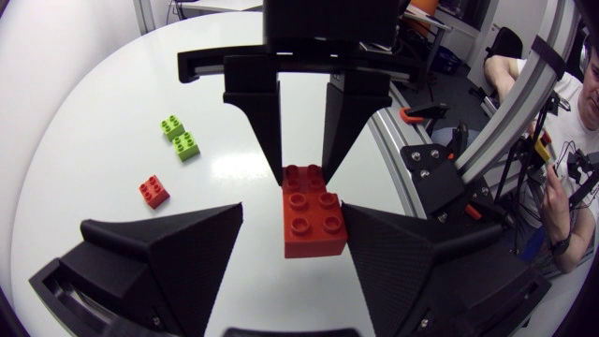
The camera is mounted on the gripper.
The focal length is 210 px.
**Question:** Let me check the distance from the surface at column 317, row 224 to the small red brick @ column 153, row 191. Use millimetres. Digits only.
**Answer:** 225

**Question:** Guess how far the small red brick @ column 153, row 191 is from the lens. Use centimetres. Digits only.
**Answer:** 22.7

